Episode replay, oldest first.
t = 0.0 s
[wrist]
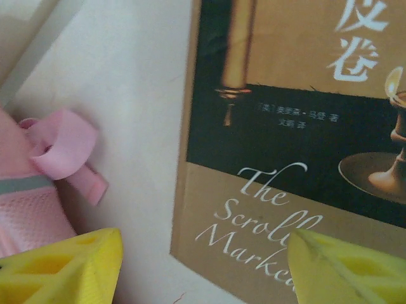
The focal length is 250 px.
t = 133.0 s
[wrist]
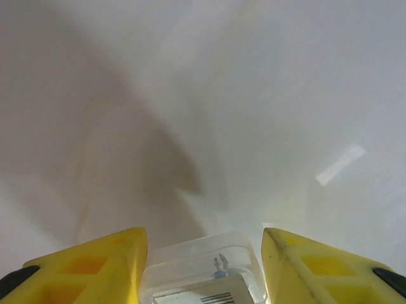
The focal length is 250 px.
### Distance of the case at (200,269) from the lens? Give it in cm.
7.9 centimetres.

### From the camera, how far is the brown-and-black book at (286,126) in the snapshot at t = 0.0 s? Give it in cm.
10.4 centimetres.

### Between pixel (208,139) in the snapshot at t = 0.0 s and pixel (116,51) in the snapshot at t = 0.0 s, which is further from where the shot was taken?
Pixel (116,51) in the snapshot at t = 0.0 s.

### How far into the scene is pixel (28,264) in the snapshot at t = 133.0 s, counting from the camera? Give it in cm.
6.6 centimetres.

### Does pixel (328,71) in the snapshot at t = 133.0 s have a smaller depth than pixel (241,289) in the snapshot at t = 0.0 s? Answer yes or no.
Yes.

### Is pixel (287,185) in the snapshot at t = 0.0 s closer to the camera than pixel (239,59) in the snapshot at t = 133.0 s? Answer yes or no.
No.

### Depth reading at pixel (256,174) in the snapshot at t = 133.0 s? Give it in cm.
9.5 centimetres.

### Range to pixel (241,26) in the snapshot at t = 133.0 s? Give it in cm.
7.9 centimetres.

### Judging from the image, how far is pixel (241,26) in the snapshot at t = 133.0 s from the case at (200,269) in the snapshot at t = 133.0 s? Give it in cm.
7.8 centimetres.

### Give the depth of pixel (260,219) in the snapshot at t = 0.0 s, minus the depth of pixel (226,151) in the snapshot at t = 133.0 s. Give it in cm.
2.4 centimetres.

